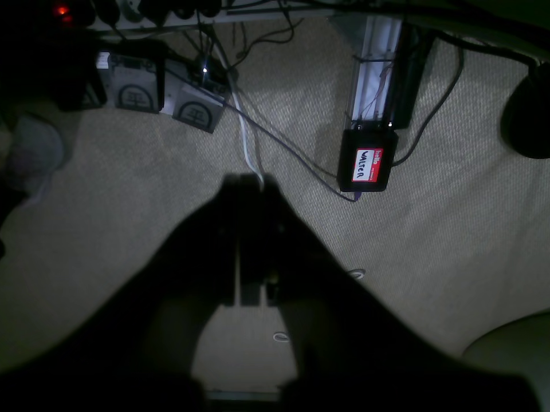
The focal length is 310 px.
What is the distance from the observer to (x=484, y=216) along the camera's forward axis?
0.52 m

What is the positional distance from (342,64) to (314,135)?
101 millimetres

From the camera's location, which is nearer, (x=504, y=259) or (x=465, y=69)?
(x=465, y=69)

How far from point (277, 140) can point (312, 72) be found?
10.4cm

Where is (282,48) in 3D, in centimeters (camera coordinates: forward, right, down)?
(41.0, 0.9, -20.6)

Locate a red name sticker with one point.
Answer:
(366, 163)

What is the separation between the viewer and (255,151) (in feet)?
1.57

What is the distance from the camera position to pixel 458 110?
43.7 cm

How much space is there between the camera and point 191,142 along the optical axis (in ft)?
1.53

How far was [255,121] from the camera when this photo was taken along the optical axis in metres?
0.46

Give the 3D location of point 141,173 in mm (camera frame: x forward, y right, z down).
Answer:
(493, -218, -54)

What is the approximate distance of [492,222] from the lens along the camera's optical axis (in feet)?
1.72

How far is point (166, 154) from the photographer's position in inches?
18.77

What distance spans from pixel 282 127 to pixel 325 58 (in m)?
0.11

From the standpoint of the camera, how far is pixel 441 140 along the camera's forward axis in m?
0.46

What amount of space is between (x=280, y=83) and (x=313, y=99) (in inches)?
2.03
